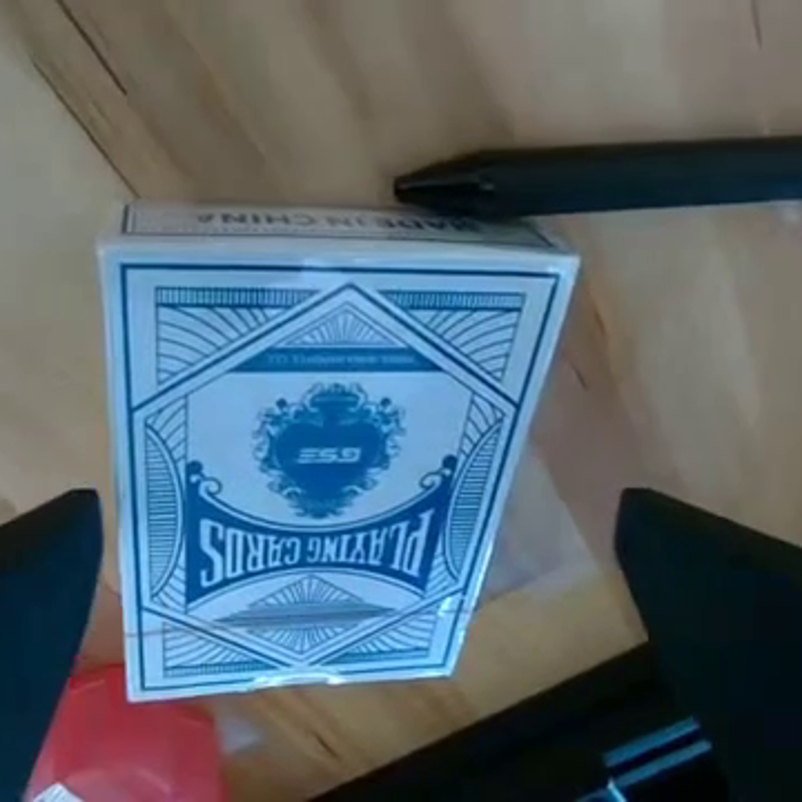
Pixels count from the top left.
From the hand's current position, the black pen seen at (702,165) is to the right.
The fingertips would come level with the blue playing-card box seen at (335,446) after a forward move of 0.6 centimeters.
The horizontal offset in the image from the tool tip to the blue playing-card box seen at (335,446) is 0.5 centimeters to the left.
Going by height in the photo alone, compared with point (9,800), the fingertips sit higher.
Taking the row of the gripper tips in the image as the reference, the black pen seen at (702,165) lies above it.
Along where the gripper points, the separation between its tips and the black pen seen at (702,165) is 1.8 centimeters.
